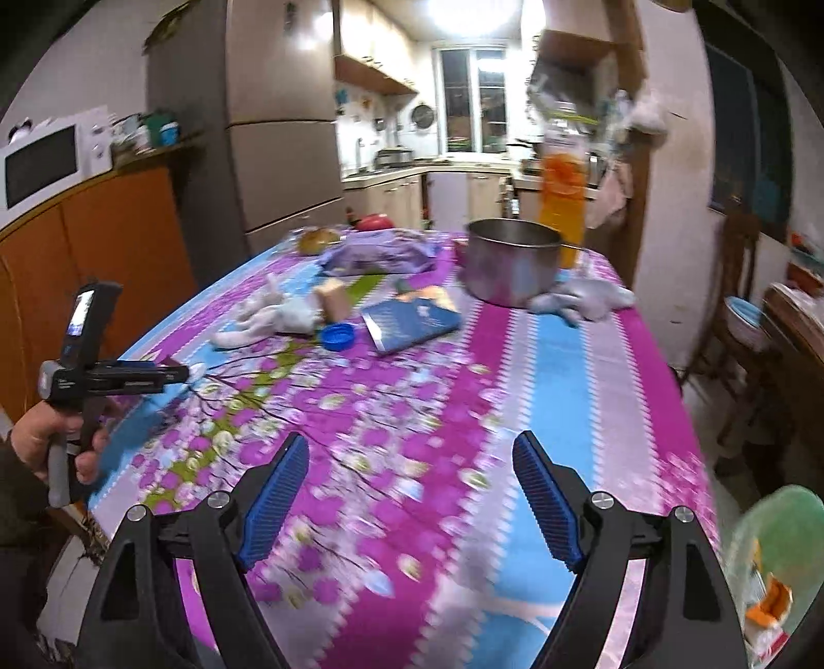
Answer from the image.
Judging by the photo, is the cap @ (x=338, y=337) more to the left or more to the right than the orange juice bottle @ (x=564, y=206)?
left
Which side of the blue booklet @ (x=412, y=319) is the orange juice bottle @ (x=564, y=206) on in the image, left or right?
right
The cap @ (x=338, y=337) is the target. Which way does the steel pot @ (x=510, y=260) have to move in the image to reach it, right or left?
left
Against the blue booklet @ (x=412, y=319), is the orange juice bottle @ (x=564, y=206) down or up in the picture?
up
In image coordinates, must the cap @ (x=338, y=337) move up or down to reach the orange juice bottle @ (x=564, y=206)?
up
